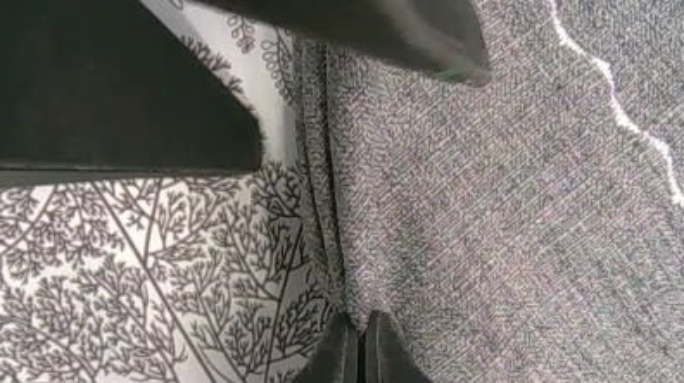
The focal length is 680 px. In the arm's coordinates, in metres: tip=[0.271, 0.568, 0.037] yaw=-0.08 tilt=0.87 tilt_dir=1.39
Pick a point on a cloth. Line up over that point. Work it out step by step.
Cloth: pixel (648, 242)
Spot straight below the gripper: (358, 322)
Gap right in the image ≈ 0.072 m
Gap up in the image ≈ 0.019 m
Image right, in the arm's axes = (cos(yaw), sin(yaw)) = (cos(-0.08), sin(-0.08)) = (0.997, -0.080)
Image up, in the arm's axes = (-sin(yaw), cos(yaw)) = (0.080, 0.997)
Move = gap right × image right + gap up × image up = 0.072 × (0.997, -0.080) + 0.019 × (0.080, 0.997) = (0.073, 0.013) m
New position = tip + move = (0.271, 0.568) + (0.073, 0.013) = (0.344, 0.581) m
Distance to move = √(0.073² + 0.013²) = 0.074 m
Lined up already (within 0.02 m)? 0.074 ≥ 0.02, so no
